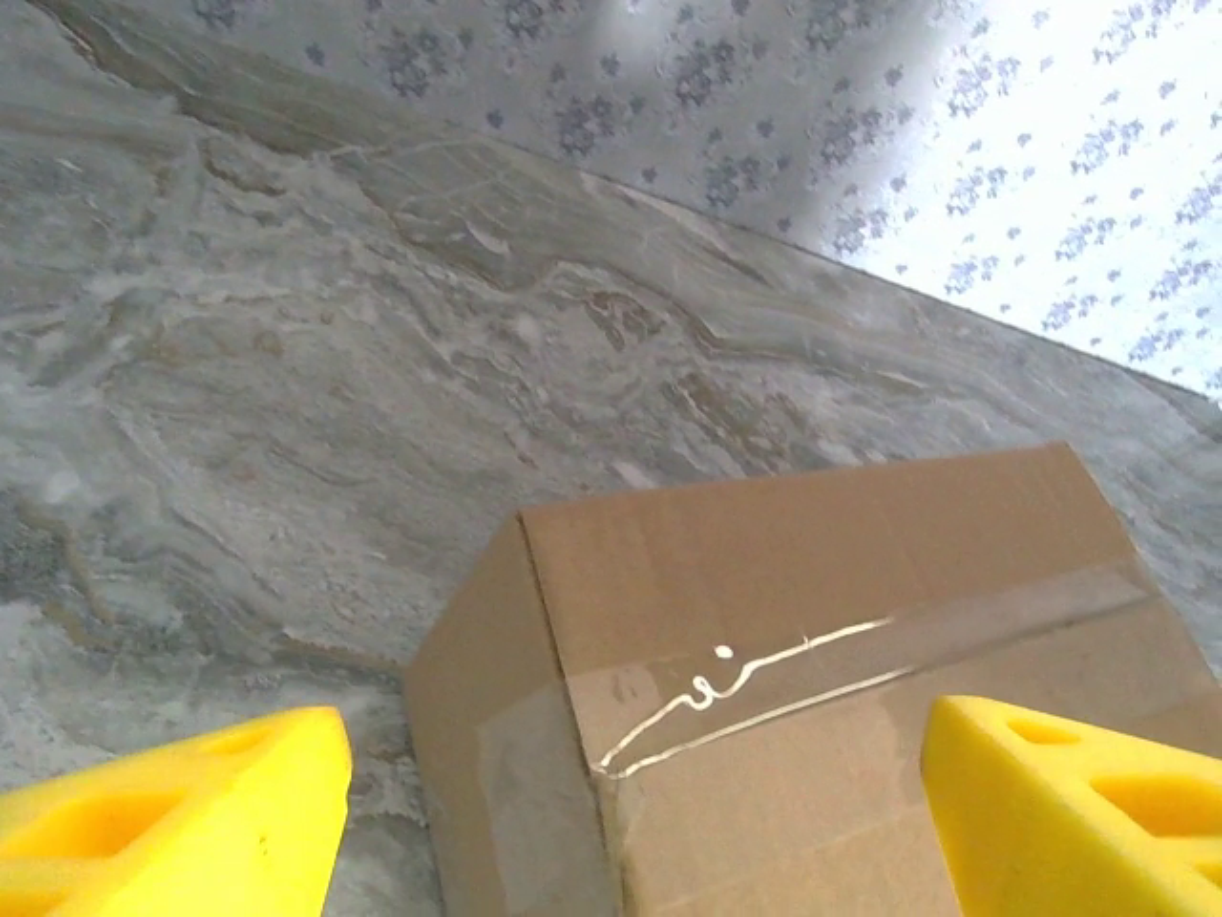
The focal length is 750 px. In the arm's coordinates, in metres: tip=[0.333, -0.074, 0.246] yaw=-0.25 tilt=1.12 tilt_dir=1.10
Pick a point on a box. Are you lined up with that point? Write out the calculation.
Box: pixel (673, 688)
Spot straight below the gripper: (365, 905)
Gap right in the image ~ 0.039 m
Gap up in the image ~ 0.032 m
Image right, in the arm's axes = (cos(yaw), sin(yaw)) = (cos(-0.25), sin(-0.25)) = (0.969, -0.247)
Image up, in the arm's axes = (-sin(yaw), cos(yaw)) = (0.247, 0.969)
Move = gap right * image right + gap up * image up = 0.039 * (0.969, -0.247) + 0.032 * (0.247, 0.969) = (0.046, 0.021) m
Target = tip + move = (0.333, -0.074) + (0.046, 0.021) = (0.379, -0.053) m
Distance to move = sqrt(0.046**2 + 0.021**2) = 0.051 m
Lined up (within 0.02 m)? 0.051 >= 0.02, so no
